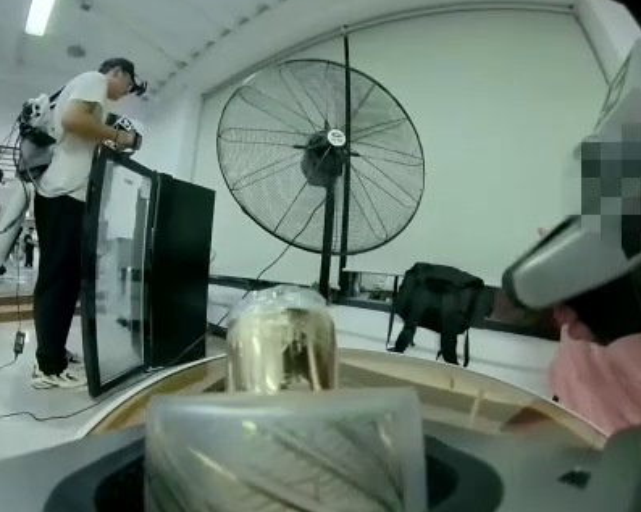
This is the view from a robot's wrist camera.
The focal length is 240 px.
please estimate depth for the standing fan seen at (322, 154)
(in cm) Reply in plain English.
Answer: The camera is separated from the standing fan seen at (322, 154) by 87.7 centimeters.
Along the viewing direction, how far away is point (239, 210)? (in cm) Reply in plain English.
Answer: The camera sees point (239, 210) at a depth of 207.9 centimeters.
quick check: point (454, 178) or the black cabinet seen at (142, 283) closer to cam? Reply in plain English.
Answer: Looking at point (454, 178) and the black cabinet seen at (142, 283), the camera sits closer to the black cabinet seen at (142, 283).
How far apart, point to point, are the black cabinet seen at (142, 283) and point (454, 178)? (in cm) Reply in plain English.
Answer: Going straight from the black cabinet seen at (142, 283) to point (454, 178) covers 179.4 centimeters.
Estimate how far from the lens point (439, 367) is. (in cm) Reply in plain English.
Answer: Point (439, 367) has a depth from the camera of 44.7 centimeters.
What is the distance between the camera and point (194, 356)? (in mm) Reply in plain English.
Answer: From where the picture was taken, point (194, 356) is about 1265 millimeters away.
